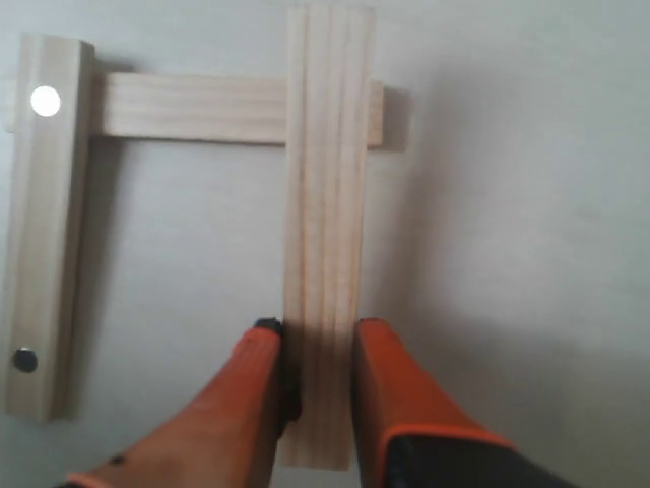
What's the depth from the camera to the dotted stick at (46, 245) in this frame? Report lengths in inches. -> About 5.7 inches.
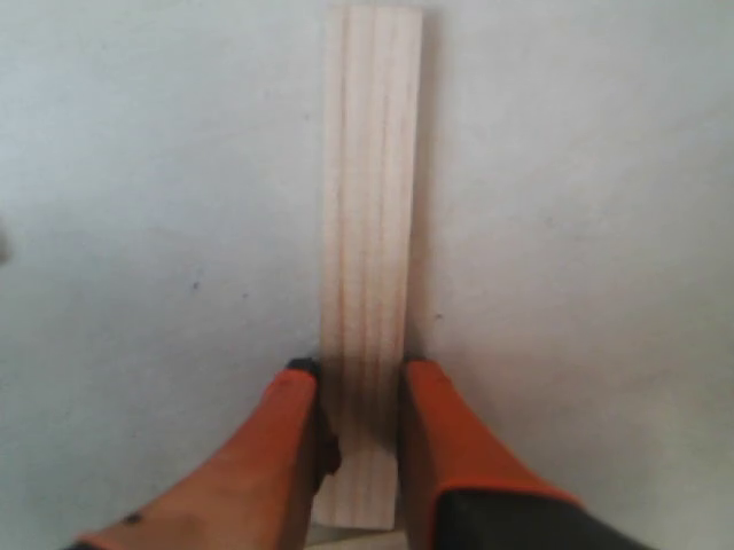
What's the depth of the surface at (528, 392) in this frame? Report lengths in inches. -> About 4.8 inches.
